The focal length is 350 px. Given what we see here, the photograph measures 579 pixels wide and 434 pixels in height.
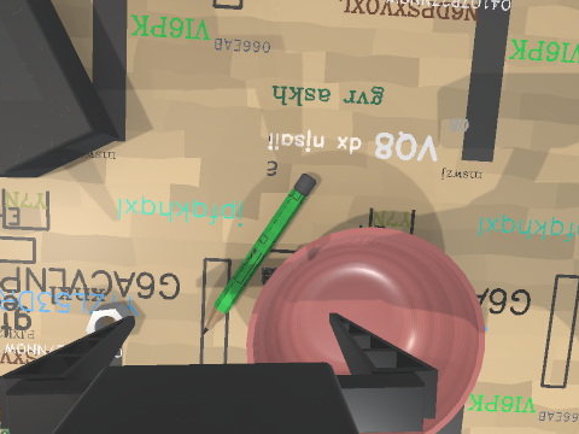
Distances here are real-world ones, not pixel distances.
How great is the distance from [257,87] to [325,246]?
0.088m

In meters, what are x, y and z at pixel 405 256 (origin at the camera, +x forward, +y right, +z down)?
(0.177, 0.057, 0.019)

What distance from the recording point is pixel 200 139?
7.04 inches

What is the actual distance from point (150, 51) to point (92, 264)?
115 mm

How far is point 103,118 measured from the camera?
16.3 centimetres

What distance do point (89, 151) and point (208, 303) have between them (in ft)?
0.328

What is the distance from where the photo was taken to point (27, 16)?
13.7cm

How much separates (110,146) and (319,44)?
0.119 m

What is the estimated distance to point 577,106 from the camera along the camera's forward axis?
0.196 metres

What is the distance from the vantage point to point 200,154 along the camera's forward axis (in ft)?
0.589

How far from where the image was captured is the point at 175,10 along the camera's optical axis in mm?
171

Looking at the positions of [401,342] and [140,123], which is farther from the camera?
[401,342]

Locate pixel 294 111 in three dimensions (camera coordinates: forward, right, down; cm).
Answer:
(18.2, 0.2, -5.5)

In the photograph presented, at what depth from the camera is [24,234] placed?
0.175m

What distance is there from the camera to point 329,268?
0.609 feet

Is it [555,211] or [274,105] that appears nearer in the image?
[274,105]
